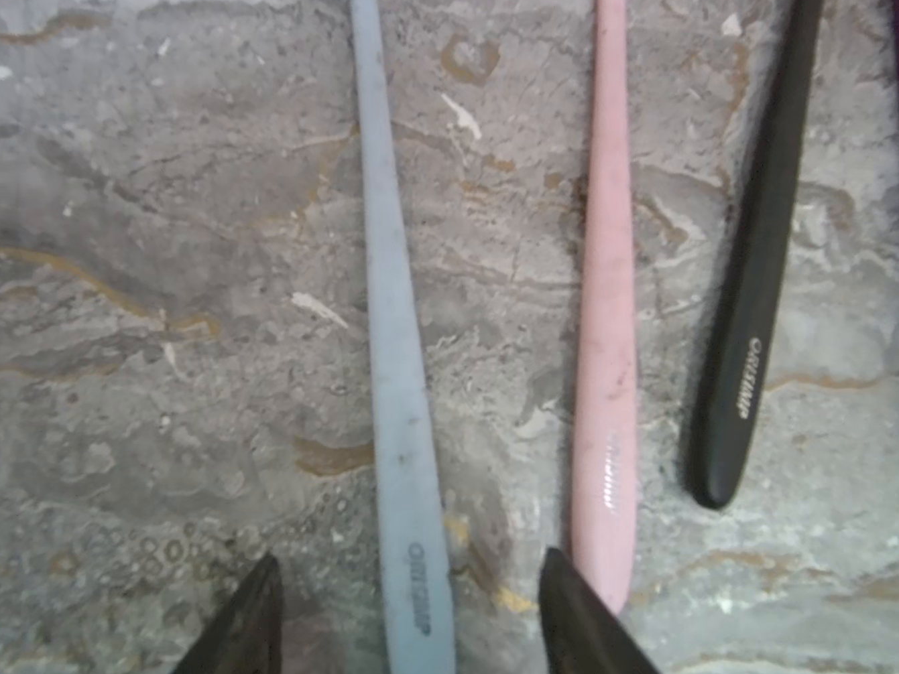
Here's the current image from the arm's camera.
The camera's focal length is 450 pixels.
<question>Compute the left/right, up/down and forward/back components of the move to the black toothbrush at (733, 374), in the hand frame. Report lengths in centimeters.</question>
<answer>Travel 7.9 cm to the right, 2.6 cm up and 3.0 cm forward.</answer>
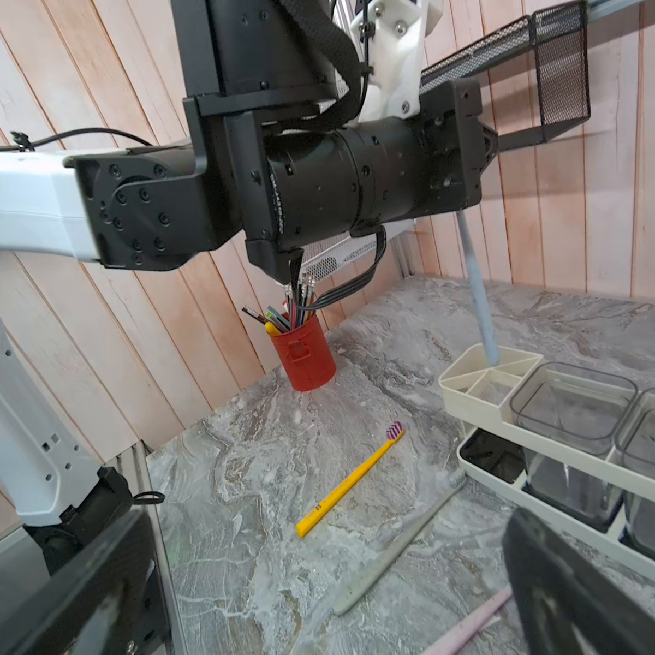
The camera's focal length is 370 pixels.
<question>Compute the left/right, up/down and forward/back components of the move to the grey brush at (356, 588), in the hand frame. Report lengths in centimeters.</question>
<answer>Travel 2.4 cm to the right, 27.5 cm down and 14.2 cm forward.</answer>
